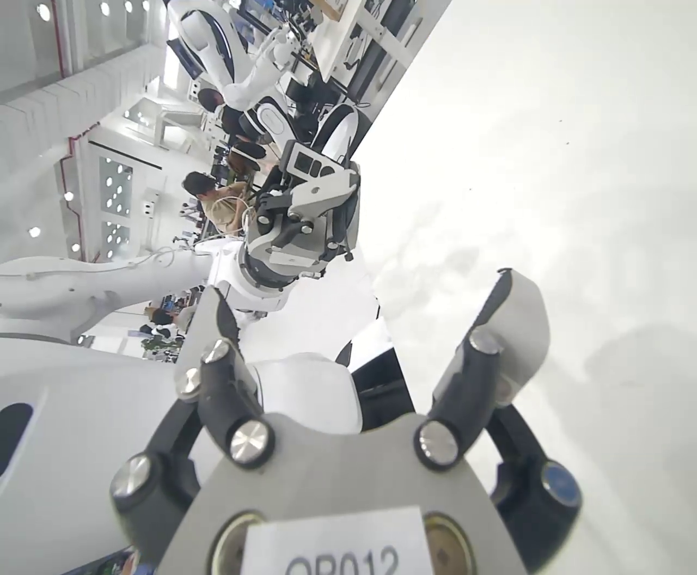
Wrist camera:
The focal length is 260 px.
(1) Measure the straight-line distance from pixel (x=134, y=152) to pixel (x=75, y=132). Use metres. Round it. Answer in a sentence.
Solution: The straight-line distance between pixel (x=134, y=152) and pixel (x=75, y=132) is 0.84 m.
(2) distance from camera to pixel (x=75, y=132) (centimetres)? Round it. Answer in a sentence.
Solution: Pixel (x=75, y=132) has a depth from the camera of 370 cm.
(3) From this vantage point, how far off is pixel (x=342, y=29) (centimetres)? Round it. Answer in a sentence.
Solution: Pixel (x=342, y=29) has a depth from the camera of 115 cm.
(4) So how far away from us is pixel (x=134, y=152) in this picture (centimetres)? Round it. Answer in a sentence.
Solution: Pixel (x=134, y=152) appears at a camera distance of 451 cm.
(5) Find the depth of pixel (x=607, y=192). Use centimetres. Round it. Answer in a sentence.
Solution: From where the picture was taken, pixel (x=607, y=192) is about 19 cm away.
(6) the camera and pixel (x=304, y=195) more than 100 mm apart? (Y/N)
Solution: Y
